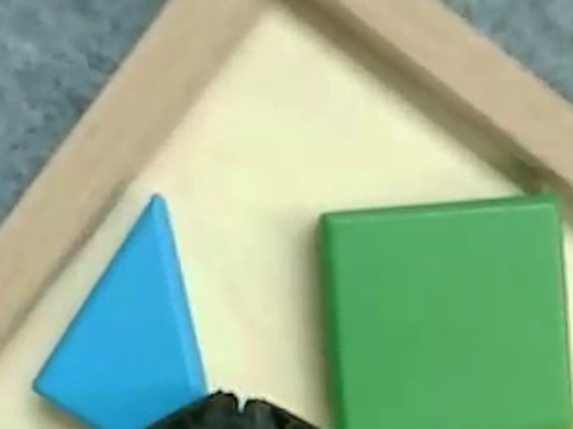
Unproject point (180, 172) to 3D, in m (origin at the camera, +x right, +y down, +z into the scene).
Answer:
(-0.016, -0.006, 0.131)

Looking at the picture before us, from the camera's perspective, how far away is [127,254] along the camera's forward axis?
12.6 centimetres

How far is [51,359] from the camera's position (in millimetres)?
126

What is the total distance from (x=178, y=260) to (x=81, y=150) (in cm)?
2.2

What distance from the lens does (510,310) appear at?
122 mm

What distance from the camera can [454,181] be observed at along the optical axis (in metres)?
0.131

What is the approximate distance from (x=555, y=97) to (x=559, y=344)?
0.036m

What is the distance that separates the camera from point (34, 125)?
0.133m

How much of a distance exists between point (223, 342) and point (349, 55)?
0.049m

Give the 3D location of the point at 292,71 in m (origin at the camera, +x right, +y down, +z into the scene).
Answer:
(0.001, -0.022, 0.131)

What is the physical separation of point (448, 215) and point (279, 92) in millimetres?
32

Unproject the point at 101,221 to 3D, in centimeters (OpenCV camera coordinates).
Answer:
(-2.8, 0.1, 12.9)

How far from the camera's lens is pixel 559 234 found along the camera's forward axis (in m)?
0.123

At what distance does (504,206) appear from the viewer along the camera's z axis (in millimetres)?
123

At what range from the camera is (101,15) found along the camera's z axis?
133 mm

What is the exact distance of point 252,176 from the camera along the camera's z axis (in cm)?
13.1

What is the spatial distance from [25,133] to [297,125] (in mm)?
43
